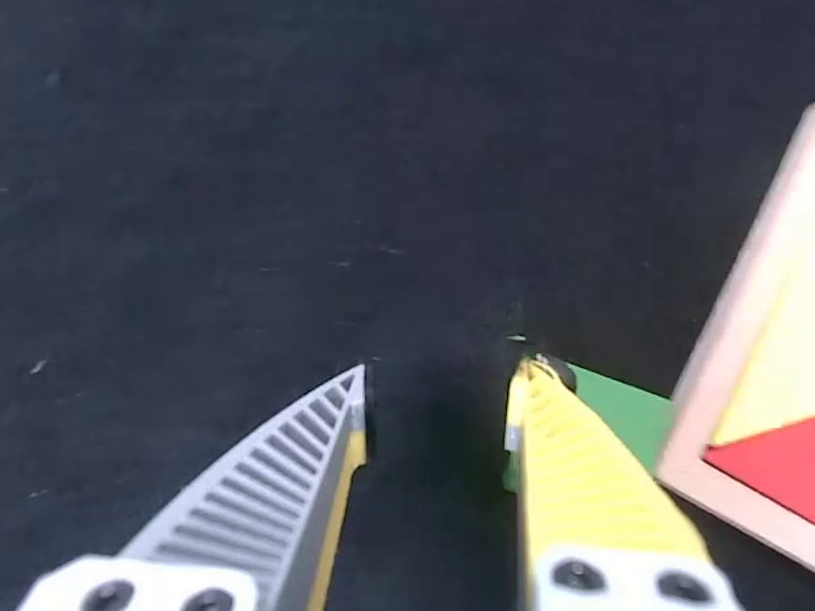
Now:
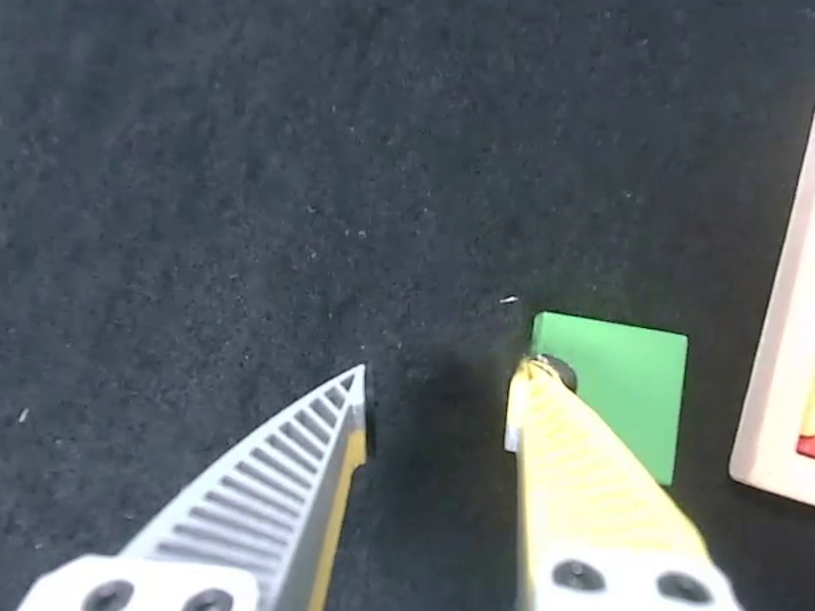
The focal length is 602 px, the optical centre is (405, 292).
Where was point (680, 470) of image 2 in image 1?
hidden
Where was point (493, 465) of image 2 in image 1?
[482, 476]
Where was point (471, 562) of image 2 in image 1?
[448, 559]
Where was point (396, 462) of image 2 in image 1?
[390, 462]
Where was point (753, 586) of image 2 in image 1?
out of view
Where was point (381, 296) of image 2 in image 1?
[394, 308]
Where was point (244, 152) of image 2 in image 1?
[281, 156]
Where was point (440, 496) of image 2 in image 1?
[426, 497]
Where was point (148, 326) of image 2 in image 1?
[171, 309]
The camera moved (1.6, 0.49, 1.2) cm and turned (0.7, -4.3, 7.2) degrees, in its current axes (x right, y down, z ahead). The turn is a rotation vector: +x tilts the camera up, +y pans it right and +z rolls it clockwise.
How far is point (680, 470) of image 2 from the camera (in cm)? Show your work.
Same point in image 1: hidden, so can't triangulate
Estimated depth ≈ 14.7 cm
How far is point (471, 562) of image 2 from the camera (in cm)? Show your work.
Same point in image 1: (448, 559)
Lens distortion: small
Without the rotation = (448, 559) rotated by (-0.7, 4.3, -7.2) degrees = (528, 560)
Disparity in x = 528 - 471 = 57 px
Pixels from centre = 528 - 405 = 123 px
Depth = (focal length * move right - pixels from centre * move ahead) / disparity = (602 * 1.6 - 123 * 1.2) / 57 = (963.2 - 147.6) / 57 = 815.6 / 57 = 14.3 cm
